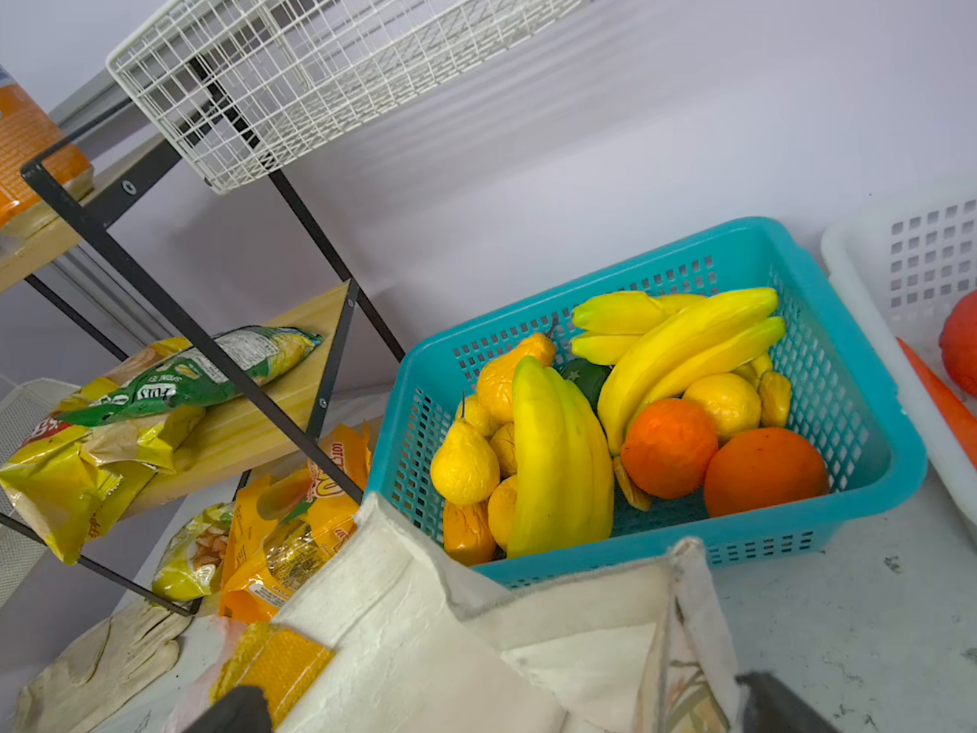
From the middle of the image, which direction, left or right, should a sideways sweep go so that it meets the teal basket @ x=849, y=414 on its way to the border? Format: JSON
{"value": "right"}
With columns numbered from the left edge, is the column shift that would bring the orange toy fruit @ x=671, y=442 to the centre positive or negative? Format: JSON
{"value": "negative"}
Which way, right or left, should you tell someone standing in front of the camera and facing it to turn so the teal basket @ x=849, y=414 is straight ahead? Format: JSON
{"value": "left"}
